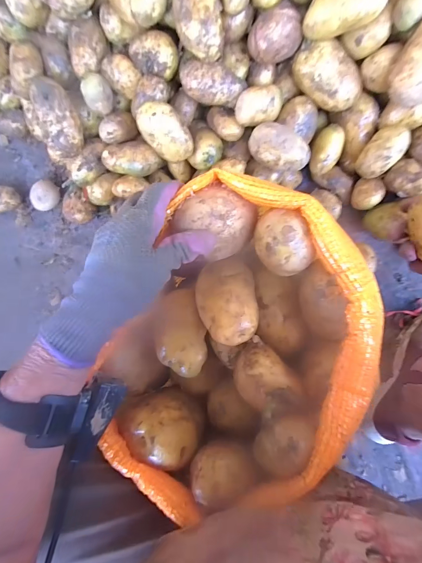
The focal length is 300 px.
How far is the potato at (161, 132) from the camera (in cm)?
54.0
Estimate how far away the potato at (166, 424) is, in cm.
31.9
